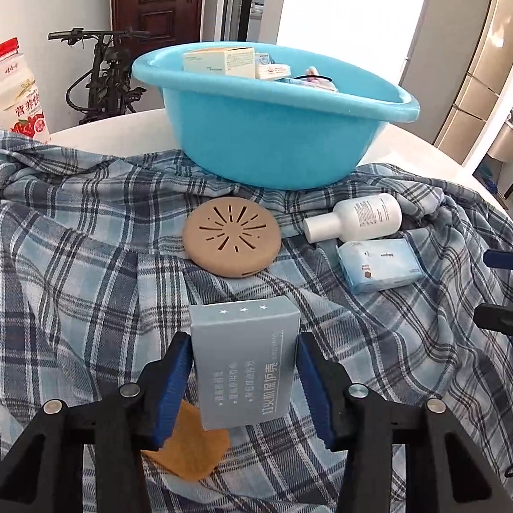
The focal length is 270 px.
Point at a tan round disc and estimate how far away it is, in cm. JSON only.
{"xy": [230, 235], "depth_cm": 21.6}
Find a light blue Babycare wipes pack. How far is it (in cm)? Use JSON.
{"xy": [382, 263], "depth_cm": 20.8}
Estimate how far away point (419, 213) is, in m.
0.227
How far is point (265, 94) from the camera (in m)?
0.138
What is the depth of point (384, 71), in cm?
127.5
